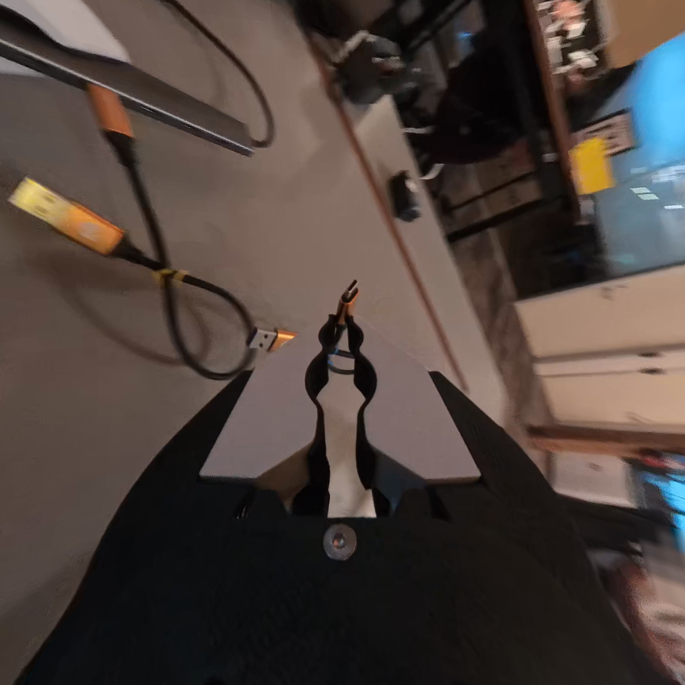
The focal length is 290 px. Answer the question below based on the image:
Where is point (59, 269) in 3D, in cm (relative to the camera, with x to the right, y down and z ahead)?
(-14.7, -3.8, 14.9)

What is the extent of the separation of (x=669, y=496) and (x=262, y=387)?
5567 millimetres

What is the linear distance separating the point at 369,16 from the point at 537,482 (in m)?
0.553

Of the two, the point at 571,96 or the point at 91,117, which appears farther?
the point at 571,96

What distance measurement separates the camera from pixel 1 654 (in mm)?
119

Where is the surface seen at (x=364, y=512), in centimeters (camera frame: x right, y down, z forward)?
(2.1, 16.5, 27.8)

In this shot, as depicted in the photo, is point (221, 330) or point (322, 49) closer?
point (221, 330)

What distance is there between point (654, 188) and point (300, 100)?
384.7 cm

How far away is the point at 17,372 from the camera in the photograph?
13.4 centimetres

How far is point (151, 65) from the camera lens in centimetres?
19.8

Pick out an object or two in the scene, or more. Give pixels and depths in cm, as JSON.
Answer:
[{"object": "grey table", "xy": [259, 222], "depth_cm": 24.4}, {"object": "hub", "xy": [159, 100], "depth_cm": 15.0}]

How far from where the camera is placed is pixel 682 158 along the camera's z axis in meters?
2.431

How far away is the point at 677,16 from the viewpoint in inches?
34.43

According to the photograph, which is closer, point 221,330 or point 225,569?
point 225,569

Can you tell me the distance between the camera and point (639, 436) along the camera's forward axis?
2622 millimetres

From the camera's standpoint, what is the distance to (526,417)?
3.295 m

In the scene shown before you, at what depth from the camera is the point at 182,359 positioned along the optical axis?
0.185 meters

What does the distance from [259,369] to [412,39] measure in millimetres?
2137
